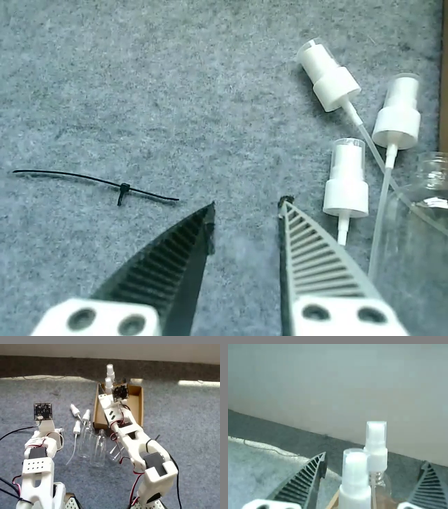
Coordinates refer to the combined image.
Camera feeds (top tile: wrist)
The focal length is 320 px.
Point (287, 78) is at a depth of 206 mm.
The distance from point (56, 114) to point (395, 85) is 215 mm.
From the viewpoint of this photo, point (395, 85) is 184 mm away.
